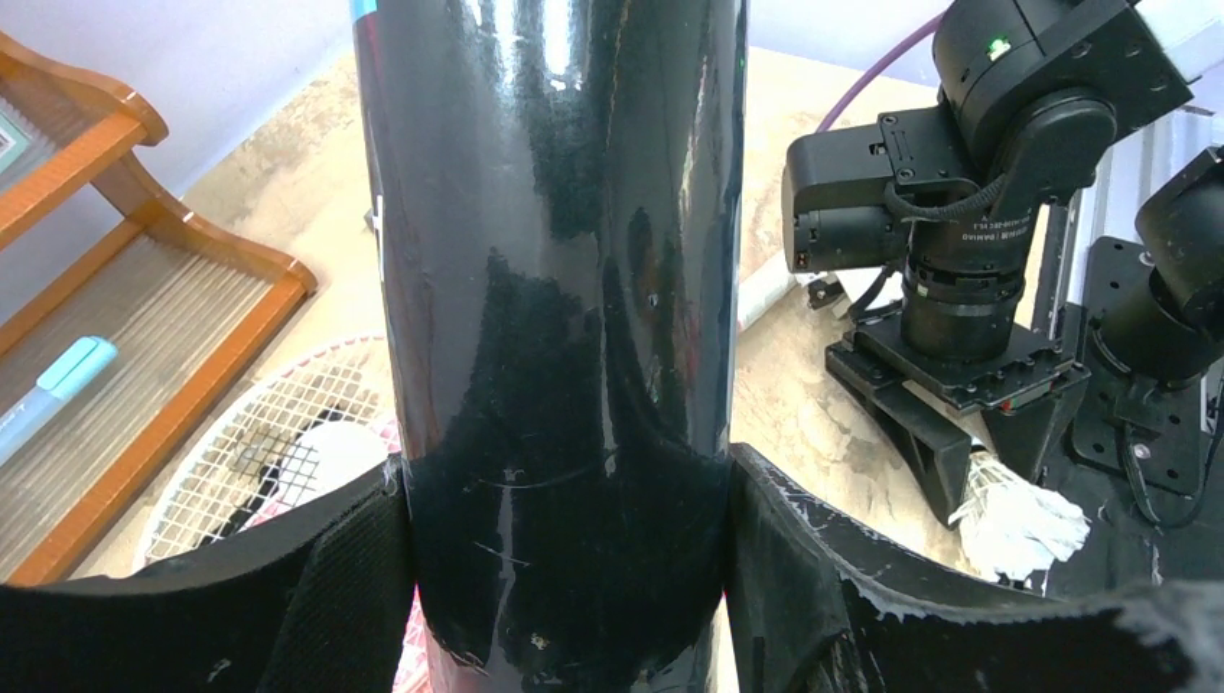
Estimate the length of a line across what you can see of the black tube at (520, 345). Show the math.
True size ≈ 5.7 cm
Edge pixels: (391, 345), (732, 345)
Size in the image = 732 - 391 = 341 px
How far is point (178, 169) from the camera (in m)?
0.558
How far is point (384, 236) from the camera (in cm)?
9.8
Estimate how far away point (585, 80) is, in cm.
8.1
